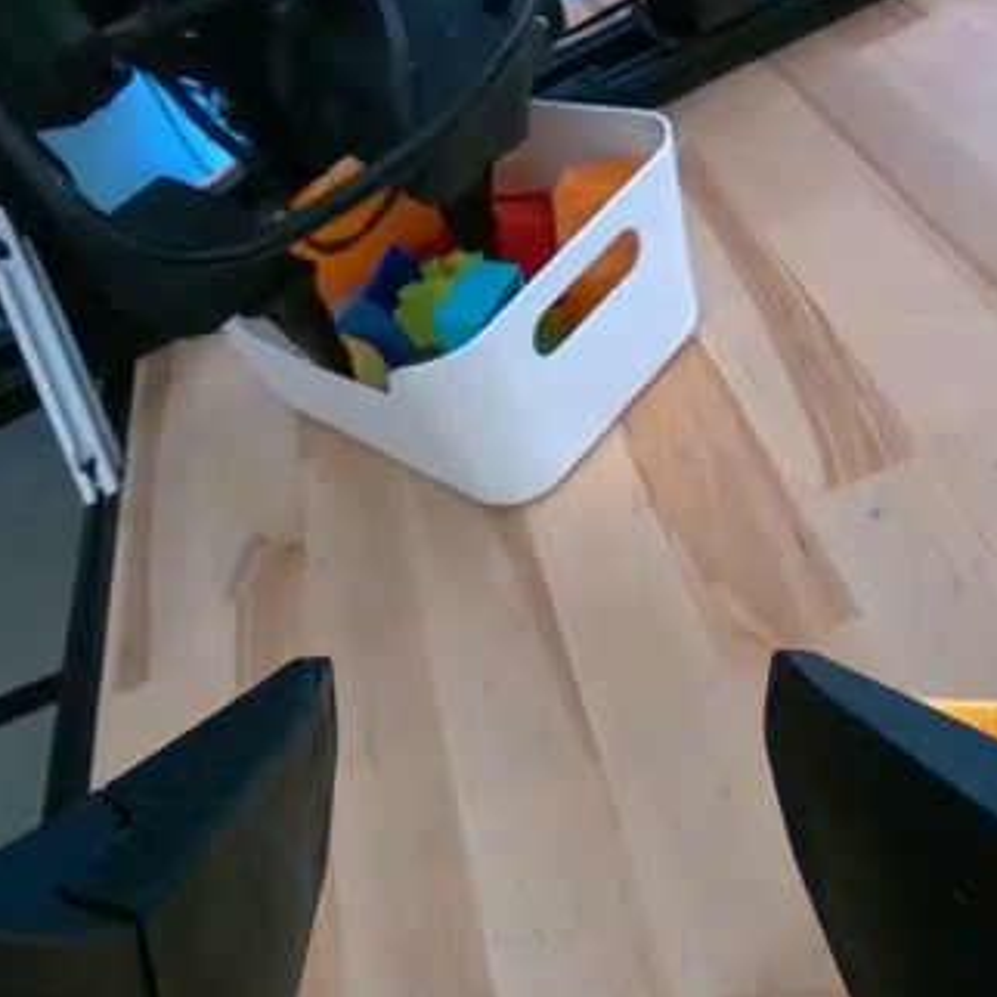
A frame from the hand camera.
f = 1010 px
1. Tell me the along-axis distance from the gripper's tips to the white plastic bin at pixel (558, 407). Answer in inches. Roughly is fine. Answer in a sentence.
The axial distance from the jaws to the white plastic bin at pixel (558, 407) is 9 inches.
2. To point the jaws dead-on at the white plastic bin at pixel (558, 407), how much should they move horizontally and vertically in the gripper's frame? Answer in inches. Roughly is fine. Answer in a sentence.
To center the white plastic bin at pixel (558, 407) on the tool axis, the gripper moves 1 inch right and 1 inch down.
